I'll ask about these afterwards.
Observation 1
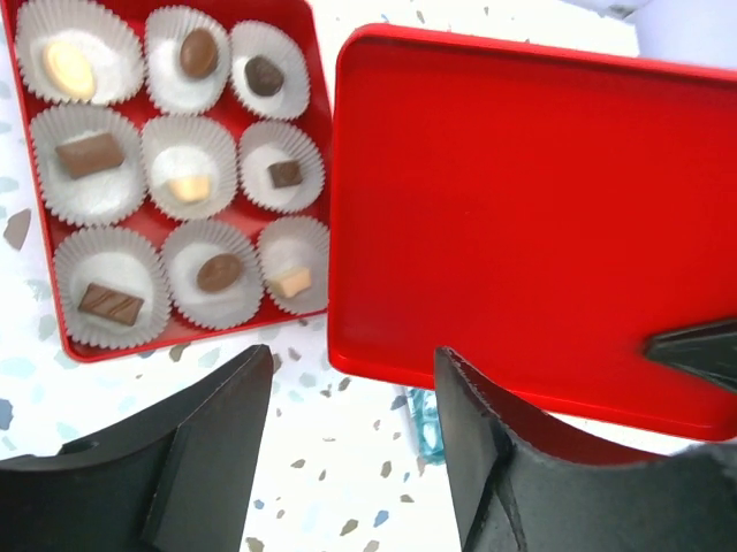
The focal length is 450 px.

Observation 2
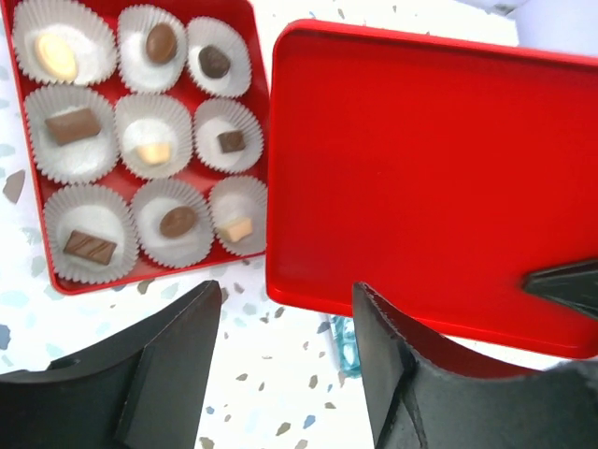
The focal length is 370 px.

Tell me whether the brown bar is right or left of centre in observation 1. left
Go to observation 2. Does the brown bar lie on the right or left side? left
